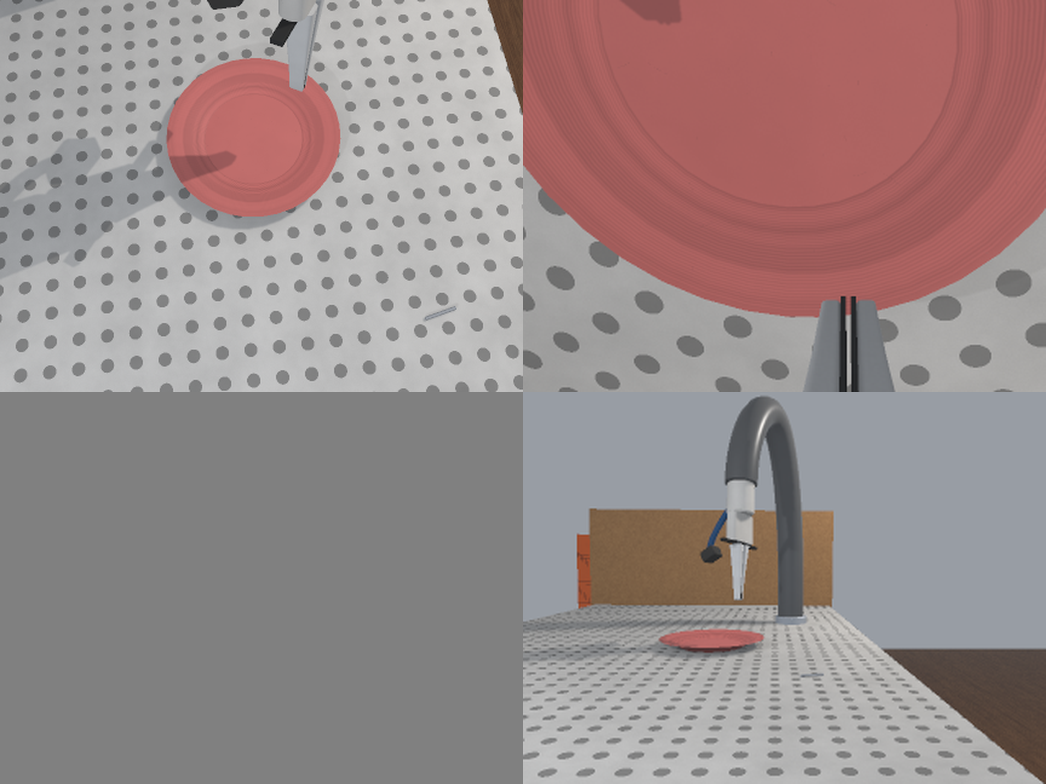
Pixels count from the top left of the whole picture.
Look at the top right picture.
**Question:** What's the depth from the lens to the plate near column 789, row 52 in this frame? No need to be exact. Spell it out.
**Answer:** Seven inches.

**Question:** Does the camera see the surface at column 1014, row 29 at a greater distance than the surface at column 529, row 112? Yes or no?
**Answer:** No.

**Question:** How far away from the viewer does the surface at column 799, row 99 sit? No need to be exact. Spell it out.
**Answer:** Seven inches.

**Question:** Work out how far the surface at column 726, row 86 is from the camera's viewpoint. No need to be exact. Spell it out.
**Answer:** Seven inches.

